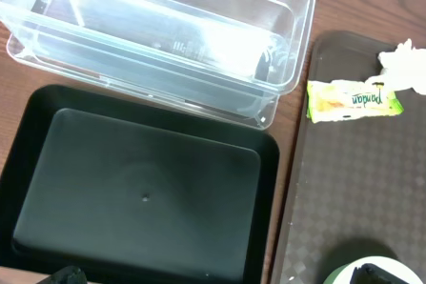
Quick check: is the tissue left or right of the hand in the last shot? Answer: right
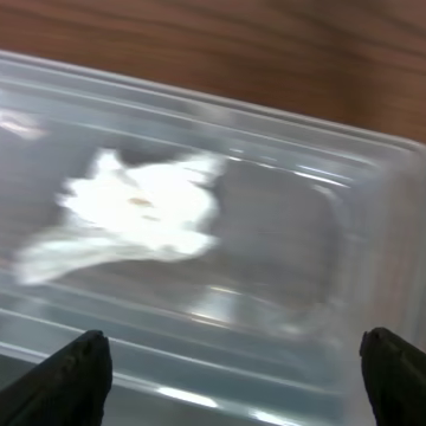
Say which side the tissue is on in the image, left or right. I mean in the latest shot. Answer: left
